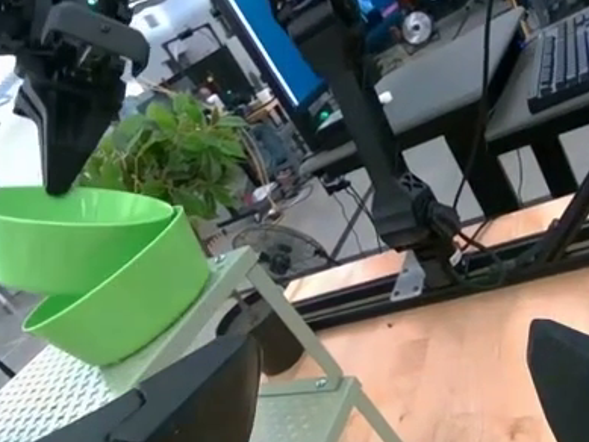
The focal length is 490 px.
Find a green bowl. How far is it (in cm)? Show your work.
Position in the image: (100, 324)
Endpoints: (57, 347), (200, 251)
Size in the image = sqrt((200 - 57)**2 + (347 - 251)**2) = 172 px
Real size ~ 10.1 cm
Distance = focal length * real size / size in the image = 490 * 10.1 / 172 = 28.8 cm
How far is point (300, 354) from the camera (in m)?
0.75
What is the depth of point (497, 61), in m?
0.98
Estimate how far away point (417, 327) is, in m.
0.65
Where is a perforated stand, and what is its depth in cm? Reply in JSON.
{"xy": [59, 389], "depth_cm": 30.0}
